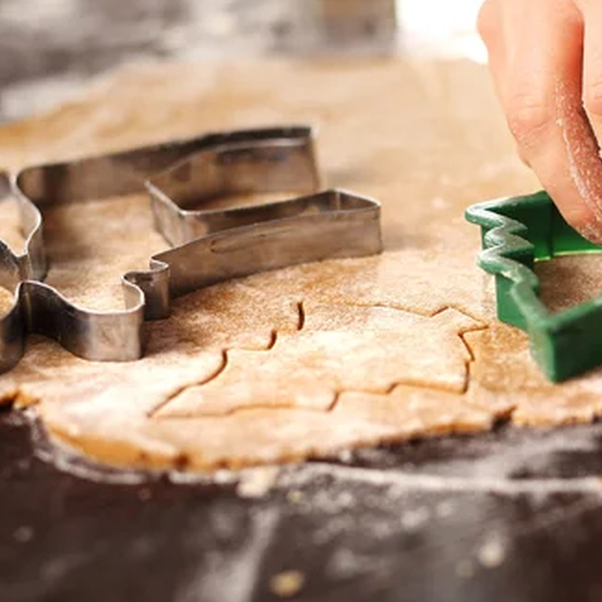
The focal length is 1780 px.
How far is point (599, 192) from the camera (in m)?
0.436
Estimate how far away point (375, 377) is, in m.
0.400
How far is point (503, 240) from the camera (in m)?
0.428
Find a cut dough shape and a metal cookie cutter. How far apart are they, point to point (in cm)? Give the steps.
Cut dough shape: at (338, 362), depth ≈ 40.9 cm
Metal cookie cutter: at (165, 274), depth ≈ 43.0 cm
Gap in the image plane ≈ 4.6 cm
Depth gap = 43.0 - 40.9 = 2.1 cm
Total distance = √(gap in the image plane² + depth gap²) = √(4.6² + 2.1²) = 5.1 cm
